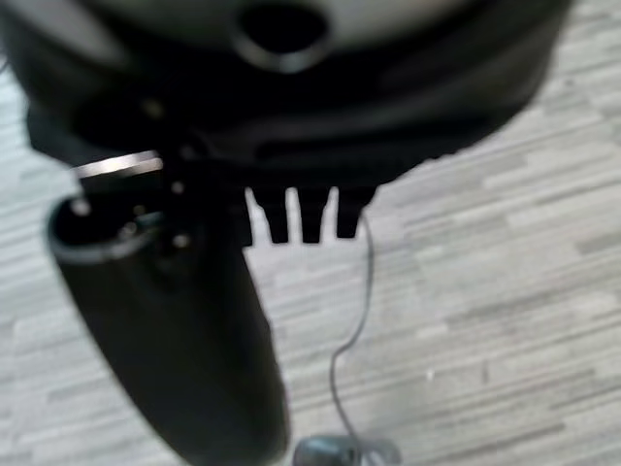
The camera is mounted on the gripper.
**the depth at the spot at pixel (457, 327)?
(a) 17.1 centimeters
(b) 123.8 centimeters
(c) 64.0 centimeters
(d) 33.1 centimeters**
(c)

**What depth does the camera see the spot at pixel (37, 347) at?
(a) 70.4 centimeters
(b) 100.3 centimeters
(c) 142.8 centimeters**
(a)

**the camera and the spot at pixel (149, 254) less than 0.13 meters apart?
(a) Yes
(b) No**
(a)

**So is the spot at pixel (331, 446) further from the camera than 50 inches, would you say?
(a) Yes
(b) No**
(b)

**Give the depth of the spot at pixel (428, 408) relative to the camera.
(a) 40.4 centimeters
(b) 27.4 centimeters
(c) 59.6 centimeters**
(c)

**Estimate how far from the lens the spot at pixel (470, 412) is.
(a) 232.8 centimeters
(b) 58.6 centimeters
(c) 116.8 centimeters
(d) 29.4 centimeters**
(b)

